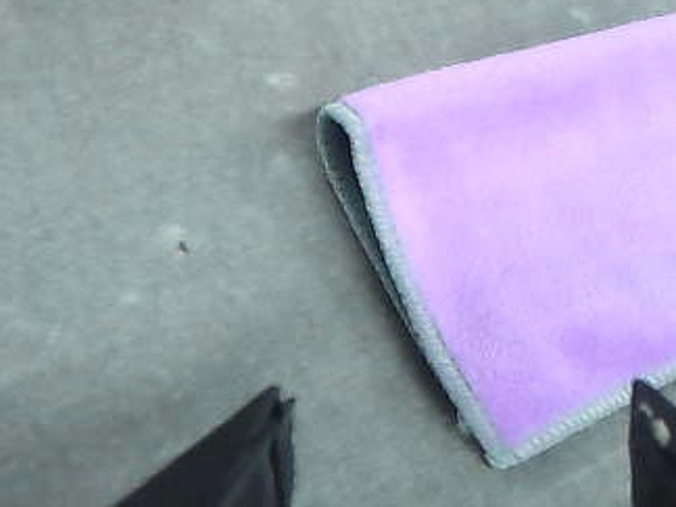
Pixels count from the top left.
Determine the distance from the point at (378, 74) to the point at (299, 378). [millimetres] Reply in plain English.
Best guess: 116 millimetres.

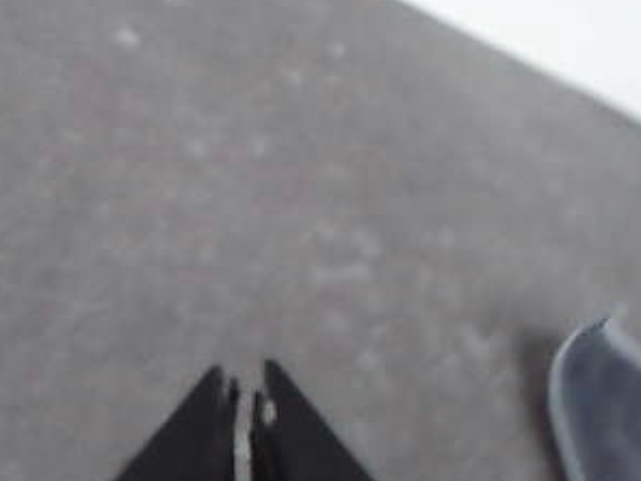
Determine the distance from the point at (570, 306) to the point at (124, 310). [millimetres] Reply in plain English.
Best guess: 253 millimetres.

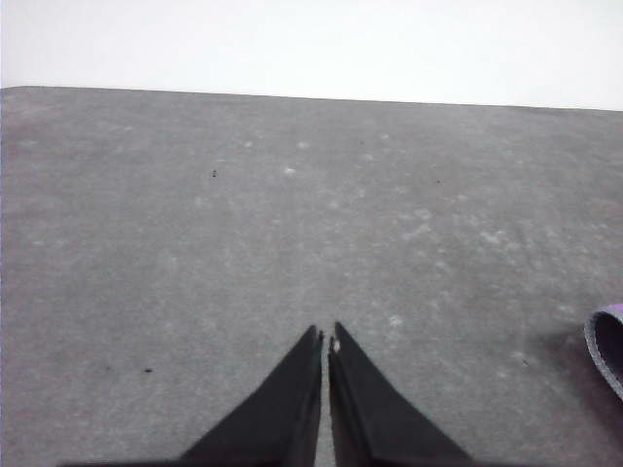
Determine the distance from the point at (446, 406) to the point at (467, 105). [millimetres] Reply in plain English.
Best guess: 588 millimetres.

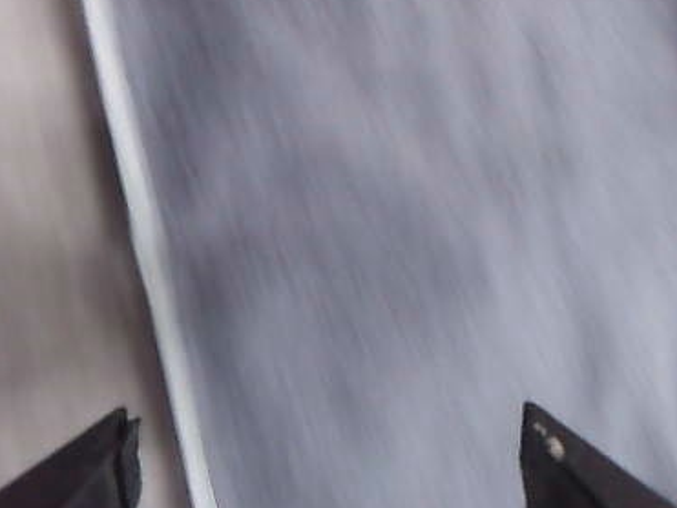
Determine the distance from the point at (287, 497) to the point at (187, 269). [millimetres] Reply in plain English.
Best guess: 53 millimetres.

